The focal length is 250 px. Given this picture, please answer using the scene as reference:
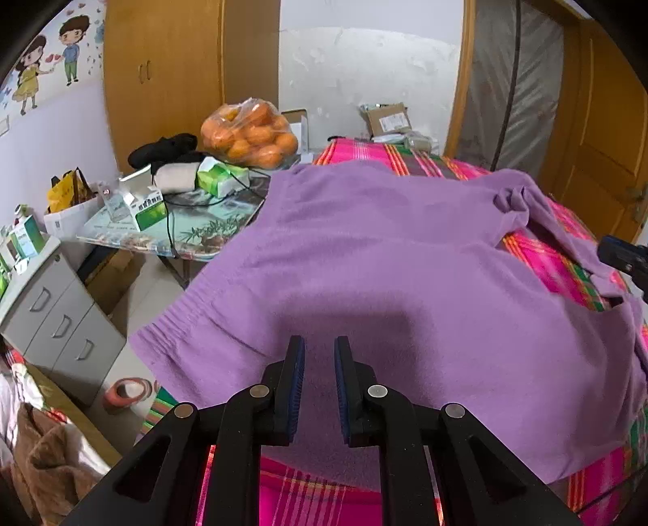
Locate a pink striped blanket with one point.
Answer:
(307, 493)

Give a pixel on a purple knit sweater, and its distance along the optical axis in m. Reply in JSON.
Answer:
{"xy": [364, 251], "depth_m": 0.211}

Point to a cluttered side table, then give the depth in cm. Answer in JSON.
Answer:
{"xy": [194, 226], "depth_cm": 47.4}

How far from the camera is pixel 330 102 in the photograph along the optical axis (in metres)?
1.111

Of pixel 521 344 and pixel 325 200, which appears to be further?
pixel 325 200

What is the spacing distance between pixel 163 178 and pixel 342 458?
73.8cm

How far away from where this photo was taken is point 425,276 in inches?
7.57

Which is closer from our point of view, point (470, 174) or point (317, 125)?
point (470, 174)

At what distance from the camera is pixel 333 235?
0.221 meters

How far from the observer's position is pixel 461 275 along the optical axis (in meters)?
0.194

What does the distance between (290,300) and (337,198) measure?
5.66 inches

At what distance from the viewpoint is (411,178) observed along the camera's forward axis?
1.116 feet

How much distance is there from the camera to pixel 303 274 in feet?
0.635

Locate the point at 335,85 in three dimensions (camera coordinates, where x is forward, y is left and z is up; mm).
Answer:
(1033, -67, 1021)

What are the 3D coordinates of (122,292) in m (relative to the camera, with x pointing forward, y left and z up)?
(1.019, 1.067, -0.075)

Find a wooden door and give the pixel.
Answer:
(599, 134)

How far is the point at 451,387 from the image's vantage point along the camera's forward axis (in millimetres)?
130

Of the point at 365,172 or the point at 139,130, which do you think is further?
the point at 139,130

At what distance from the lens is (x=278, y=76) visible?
1032 millimetres

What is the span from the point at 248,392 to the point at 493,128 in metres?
1.850

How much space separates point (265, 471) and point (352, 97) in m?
1.446
